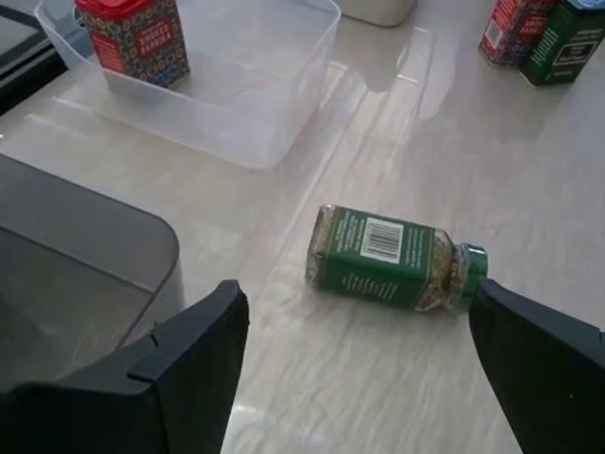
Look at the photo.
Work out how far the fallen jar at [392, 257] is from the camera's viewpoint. 23.9 cm
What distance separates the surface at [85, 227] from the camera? 22.8 cm
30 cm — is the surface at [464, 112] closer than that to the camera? no
